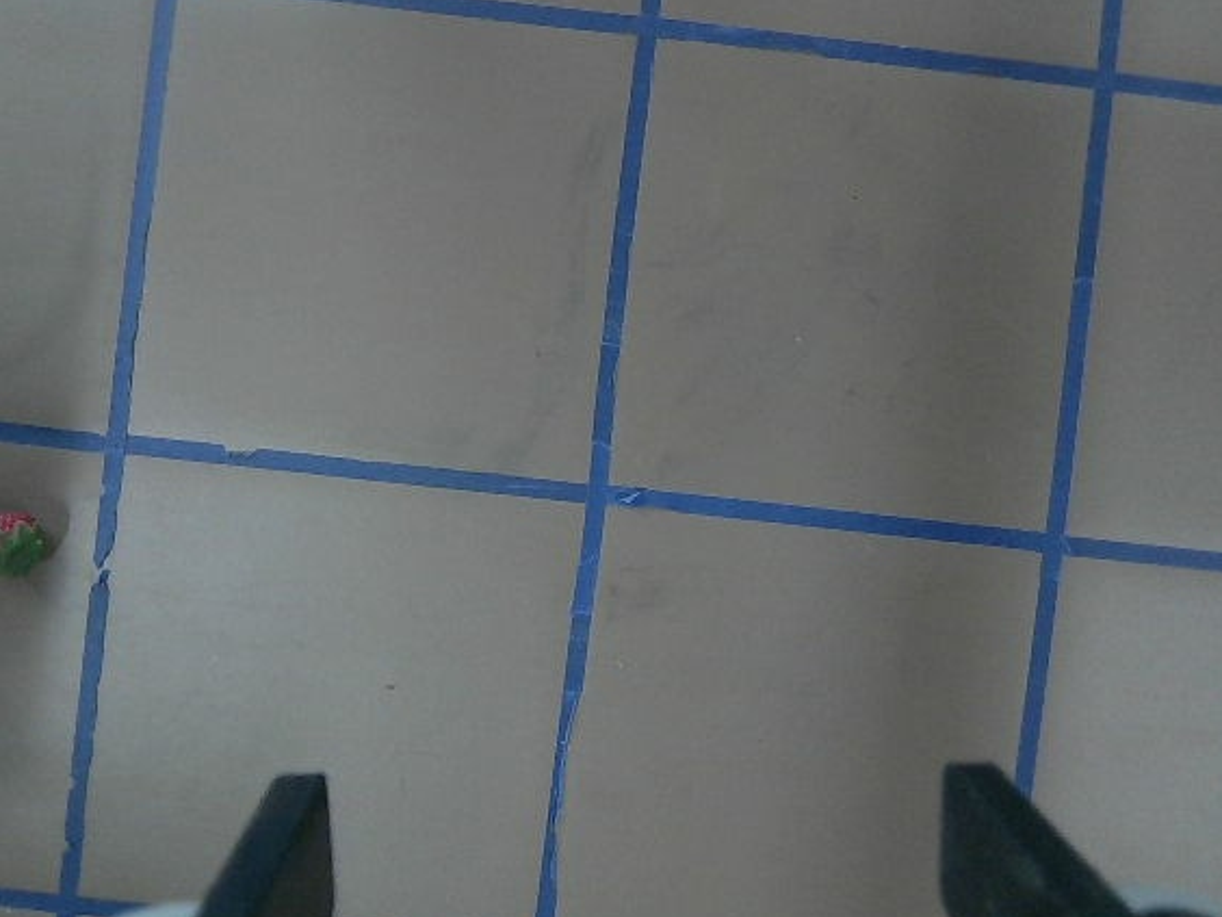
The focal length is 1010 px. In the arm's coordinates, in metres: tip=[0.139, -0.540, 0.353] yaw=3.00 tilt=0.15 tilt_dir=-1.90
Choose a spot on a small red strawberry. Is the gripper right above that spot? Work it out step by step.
Small red strawberry: pixel (9, 545)
Going straight down, the gripper lands at: (568, 575)
Gap right in the picture ≈ -0.265 m
Gap up in the picture ≈ 0.024 m
Picture right, in the arm's axes = (cos(yaw), sin(yaw)) = (cos(3.00), sin(3.00)) = (-0.990, 0.141)
Picture up, in the arm's axes = (-sin(yaw), cos(yaw)) = (-0.141, -0.990)
Move = gap right * picture right + gap up * picture up = -0.265 * (-0.990, 0.141) + 0.024 * (-0.141, -0.990) = (0.259, -0.061) m
Goal = tip + move = (0.139, -0.540) + (0.259, -0.061) = (0.398, -0.601) m
Distance to move = sqrt(0.259^2 + (-0.061)^2) = 0.266 m
Lined up (within 0.02 m)? 0.266 >= 0.02, so no
